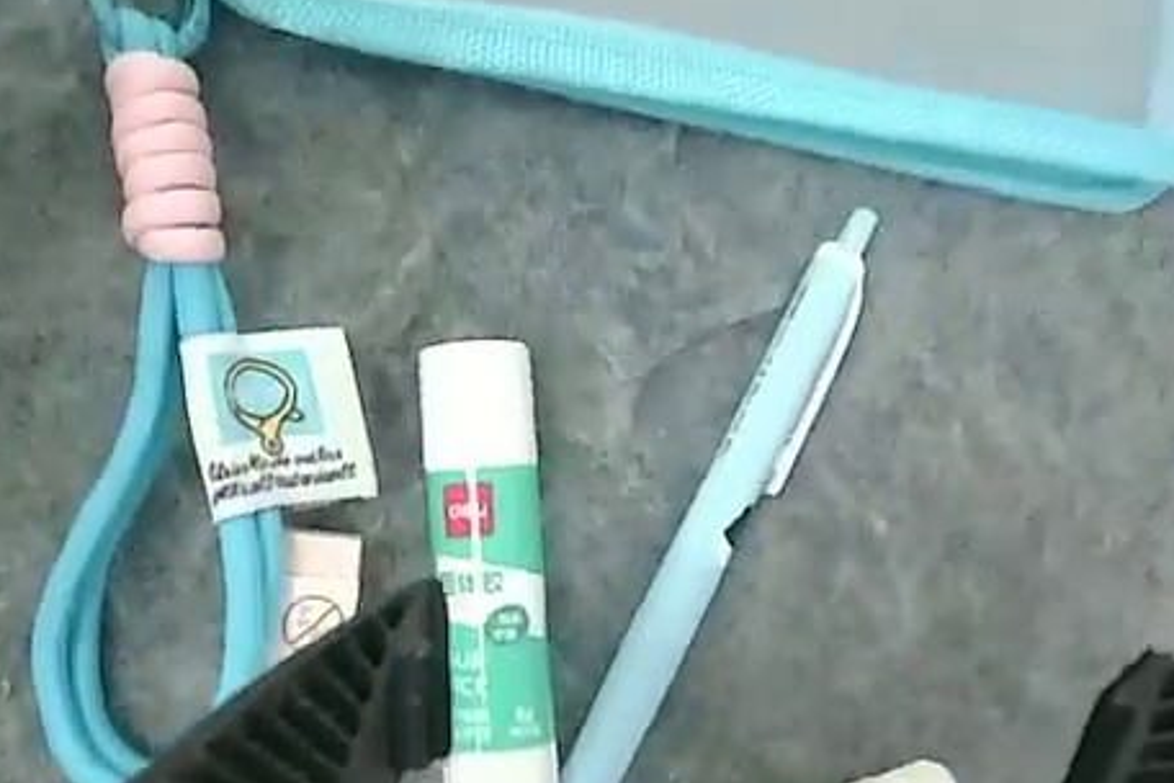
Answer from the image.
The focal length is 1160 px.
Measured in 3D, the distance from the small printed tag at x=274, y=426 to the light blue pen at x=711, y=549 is 0.08 m.
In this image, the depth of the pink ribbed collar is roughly 0.19 m.
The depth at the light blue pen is 0.21 m.
